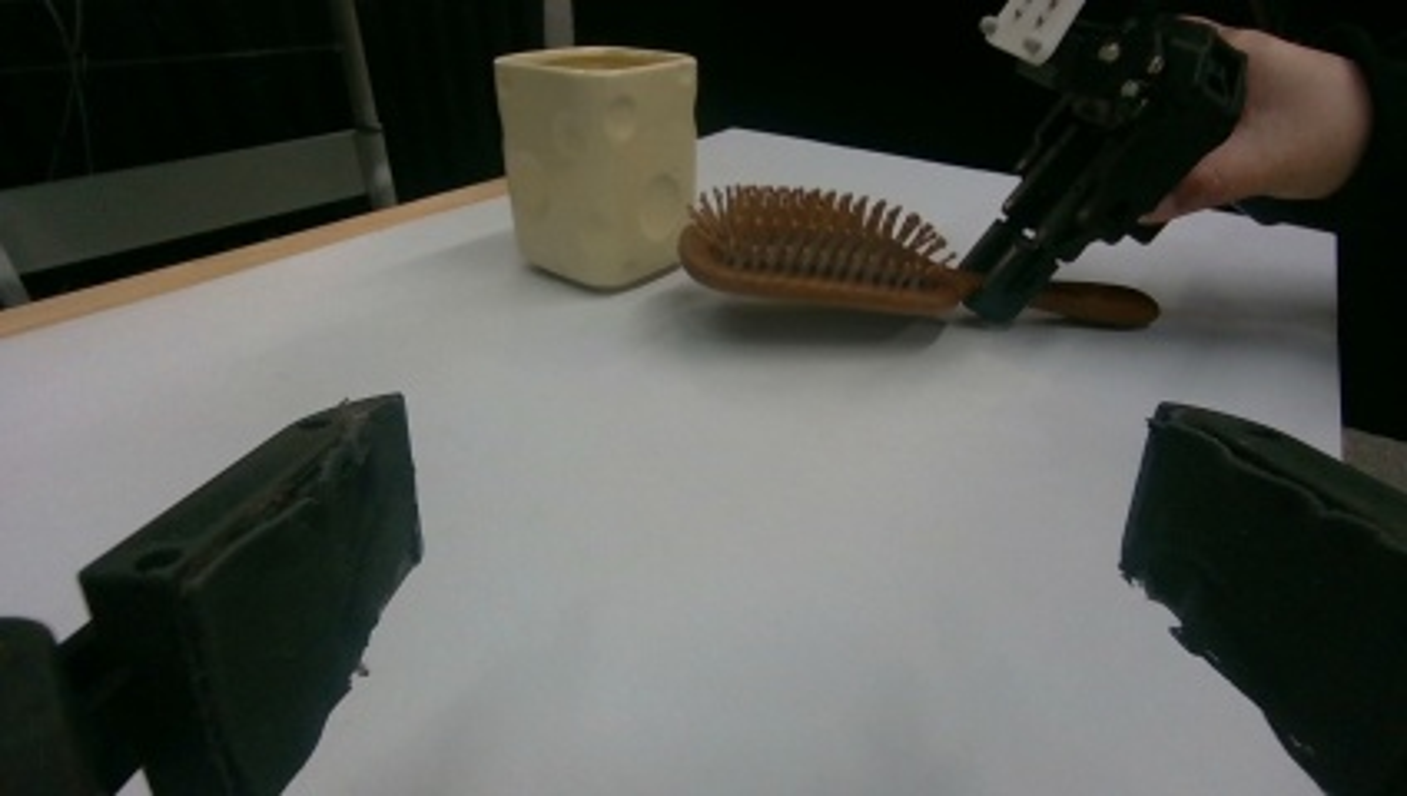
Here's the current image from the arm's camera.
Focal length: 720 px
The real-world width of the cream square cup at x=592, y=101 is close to 9.8 cm.
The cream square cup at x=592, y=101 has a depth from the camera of 32.7 cm.
